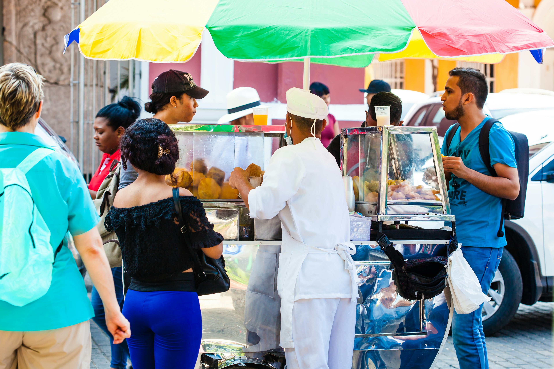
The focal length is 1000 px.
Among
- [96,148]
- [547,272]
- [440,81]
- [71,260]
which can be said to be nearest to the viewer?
[71,260]

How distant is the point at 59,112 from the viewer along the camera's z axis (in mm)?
14578

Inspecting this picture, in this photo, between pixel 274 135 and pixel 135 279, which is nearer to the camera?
pixel 135 279

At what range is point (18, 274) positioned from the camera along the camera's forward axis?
3643 mm

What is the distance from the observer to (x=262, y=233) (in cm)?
587

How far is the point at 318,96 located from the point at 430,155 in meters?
1.05

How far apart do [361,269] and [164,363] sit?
65.1 inches

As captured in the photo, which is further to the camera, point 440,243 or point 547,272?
point 547,272

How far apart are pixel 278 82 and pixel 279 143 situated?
878 centimetres

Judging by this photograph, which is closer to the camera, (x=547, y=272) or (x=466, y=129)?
(x=466, y=129)

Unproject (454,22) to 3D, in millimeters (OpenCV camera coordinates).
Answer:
(889, -813, 5047)

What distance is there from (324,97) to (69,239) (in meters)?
7.48

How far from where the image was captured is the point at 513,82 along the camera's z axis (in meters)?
30.6

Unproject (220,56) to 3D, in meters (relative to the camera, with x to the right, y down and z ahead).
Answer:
(-0.80, -1.83, 14.34)

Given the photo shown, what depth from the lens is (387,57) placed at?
29.4 feet

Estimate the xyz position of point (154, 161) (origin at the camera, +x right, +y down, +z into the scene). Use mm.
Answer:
(-578, -108, 4746)

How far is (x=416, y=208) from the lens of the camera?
6.12 meters

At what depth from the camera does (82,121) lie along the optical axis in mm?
13625

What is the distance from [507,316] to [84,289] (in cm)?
646

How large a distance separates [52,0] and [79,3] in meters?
0.85

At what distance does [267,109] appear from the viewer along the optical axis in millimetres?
6629

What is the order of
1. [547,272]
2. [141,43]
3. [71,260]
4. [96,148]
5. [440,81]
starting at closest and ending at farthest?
[71,260], [141,43], [547,272], [96,148], [440,81]

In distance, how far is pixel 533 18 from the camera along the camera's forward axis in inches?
1097
